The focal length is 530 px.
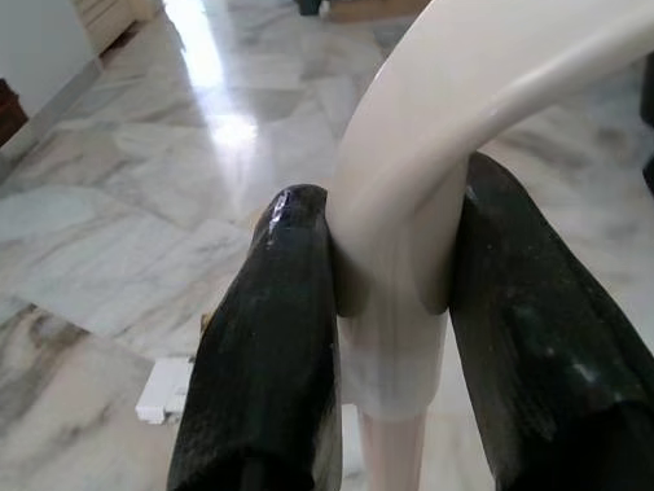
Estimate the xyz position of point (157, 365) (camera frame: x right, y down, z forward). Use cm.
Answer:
(-32.1, 22.6, 100.9)

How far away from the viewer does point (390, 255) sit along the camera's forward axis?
73 mm

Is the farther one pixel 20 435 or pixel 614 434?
pixel 20 435

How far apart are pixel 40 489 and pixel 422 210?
105.7 cm

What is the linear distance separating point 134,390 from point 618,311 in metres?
1.056

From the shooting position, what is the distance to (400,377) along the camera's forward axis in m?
0.102

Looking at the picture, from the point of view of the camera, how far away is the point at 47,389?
105.3 cm

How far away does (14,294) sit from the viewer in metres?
1.278

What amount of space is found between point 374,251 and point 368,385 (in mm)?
42

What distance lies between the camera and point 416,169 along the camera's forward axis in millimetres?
61

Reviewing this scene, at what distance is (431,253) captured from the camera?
7.5 cm

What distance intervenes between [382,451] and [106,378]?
3.406ft

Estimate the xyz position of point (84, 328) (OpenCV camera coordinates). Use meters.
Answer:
(-0.528, 0.179, 1.157)

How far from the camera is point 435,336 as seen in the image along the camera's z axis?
95mm

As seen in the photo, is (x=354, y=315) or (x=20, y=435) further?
(x=20, y=435)

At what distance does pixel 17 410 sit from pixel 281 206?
45.60 inches

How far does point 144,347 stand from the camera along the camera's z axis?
1.084 meters

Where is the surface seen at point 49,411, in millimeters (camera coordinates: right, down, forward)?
(-524, 312, 1014)

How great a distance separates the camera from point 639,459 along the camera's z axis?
74mm

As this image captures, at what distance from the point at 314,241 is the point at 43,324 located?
129.2cm
